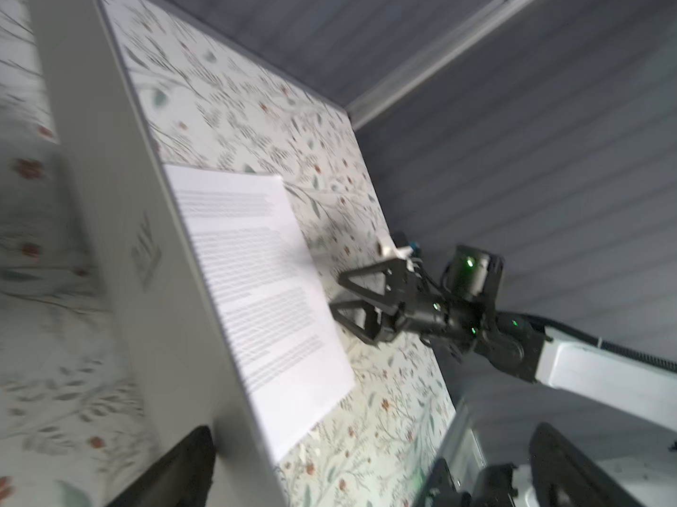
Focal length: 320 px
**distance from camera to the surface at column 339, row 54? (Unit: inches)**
About 25.9 inches from the camera.

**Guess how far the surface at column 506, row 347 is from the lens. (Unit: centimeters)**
Depth: 36.7 centimeters.

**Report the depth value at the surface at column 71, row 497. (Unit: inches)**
It's roughly 8.4 inches from the lens.

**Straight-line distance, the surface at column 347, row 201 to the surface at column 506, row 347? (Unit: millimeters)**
approx 387 millimeters

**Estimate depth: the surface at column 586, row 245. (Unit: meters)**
0.590 meters or so.

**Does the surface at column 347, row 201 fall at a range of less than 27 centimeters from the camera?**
No

